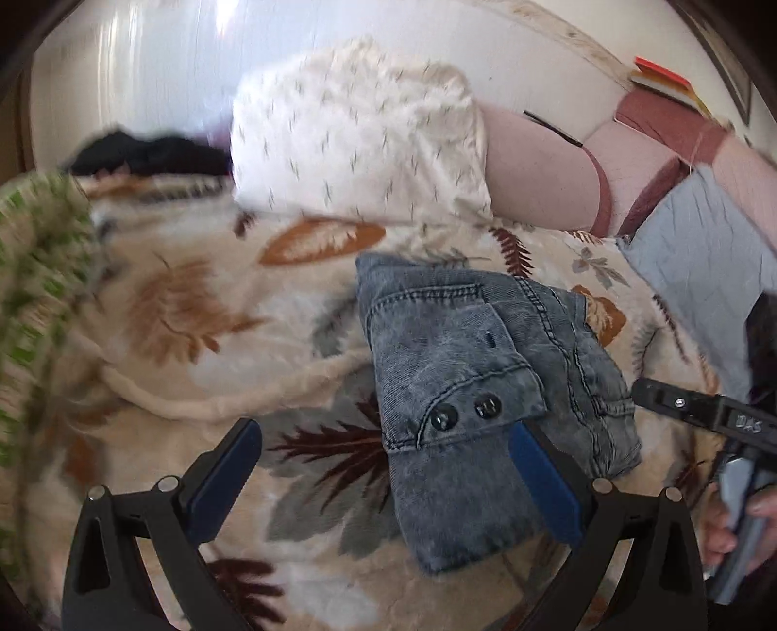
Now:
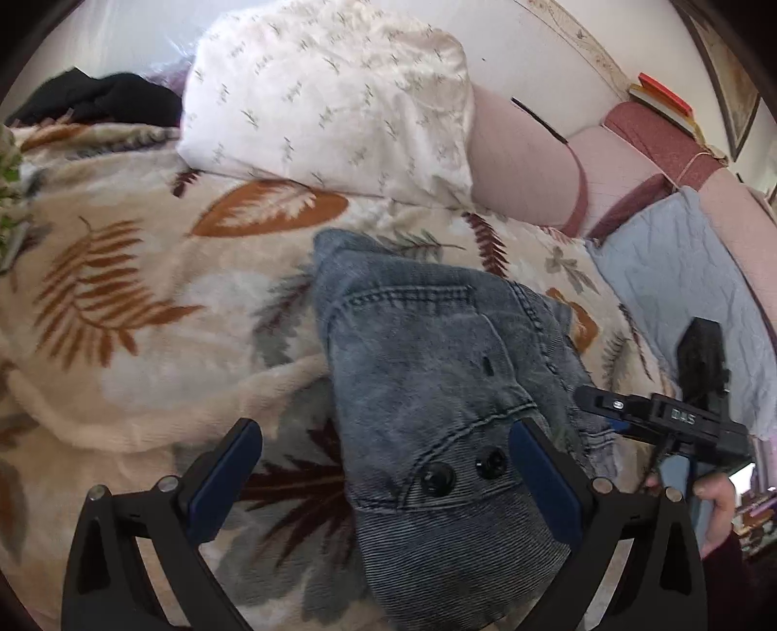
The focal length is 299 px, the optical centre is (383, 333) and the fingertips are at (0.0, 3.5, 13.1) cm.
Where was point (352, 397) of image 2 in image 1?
[384, 366]
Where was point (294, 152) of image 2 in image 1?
[333, 193]
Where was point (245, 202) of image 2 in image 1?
[299, 238]
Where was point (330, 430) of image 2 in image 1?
[373, 402]
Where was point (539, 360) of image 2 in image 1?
[542, 335]
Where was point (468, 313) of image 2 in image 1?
[478, 304]
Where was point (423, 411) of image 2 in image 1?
[433, 369]
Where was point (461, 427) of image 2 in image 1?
[463, 379]
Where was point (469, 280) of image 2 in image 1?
[477, 279]
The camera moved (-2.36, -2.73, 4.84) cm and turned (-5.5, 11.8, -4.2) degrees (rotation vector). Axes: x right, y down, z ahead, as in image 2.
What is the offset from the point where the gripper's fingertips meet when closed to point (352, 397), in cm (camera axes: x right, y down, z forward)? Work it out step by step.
In image 1: (384, 366)
Lens distortion: small
Without the rotation = (384, 366) rotated by (5.5, -11.8, 4.2) degrees = (320, 335)
Disparity in y = 335 - 397 = -62 px
Pixels from centre = 335 - 333 = 2 px
Depth = (focal length * move down - pixels from centre * move ahead) / disparity = (299 * (-2.73) - 2 * 4.84) / (-62) = (-816.27 - 9.68) / (-62) = -825.95 / (-62) = 13.3 cm
Right of the camera = (x - centre x) * depth / focal length = (352 - 383) * 13.3 / 299 = -1.4 cm
Down from the camera = (y - centre y) * depth / focal length = (397 - 333) * 13.3 / 299 = 2.8 cm
From the fingertips = (right, down, depth) - fingertips = (-1.4, 2.8, 13.3) - (0.0, 3.5, 13.1) = (-1.4, -0.7, 0.2) cm
Would the fingertips close on that exact spot? yes
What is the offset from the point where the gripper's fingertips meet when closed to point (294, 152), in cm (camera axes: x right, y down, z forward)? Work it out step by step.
In image 1: (333, 193)
Lens distortion: too large to triangulate
Depth by eye ~ 25.3 cm
Right of the camera ~ -9.0 cm
Down from the camera ~ -18.4 cm
From the fingertips = (right, down, depth) - fingertips = (-9.0, -18.4, 25.3) - (0.0, 3.5, 13.1) = (-9.0, -21.9, 12.2) cm
Would the fingertips close on that exact spot? no
